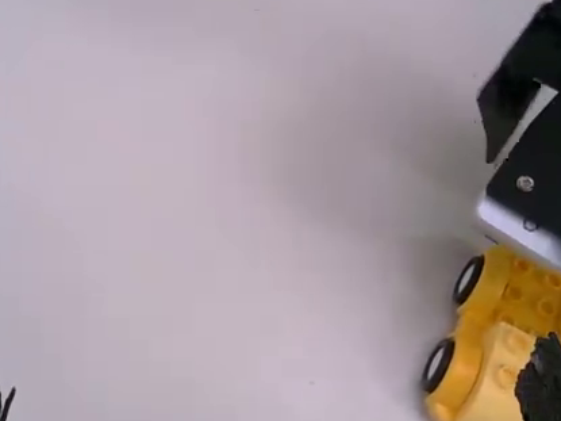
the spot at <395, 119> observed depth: 13.2 inches
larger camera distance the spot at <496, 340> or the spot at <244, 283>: the spot at <244, 283>
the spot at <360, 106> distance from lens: 13.3 inches
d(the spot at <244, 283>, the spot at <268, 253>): 0.8 inches
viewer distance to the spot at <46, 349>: 10.1 inches
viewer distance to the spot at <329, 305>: 11.0 inches
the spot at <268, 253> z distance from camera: 11.3 inches
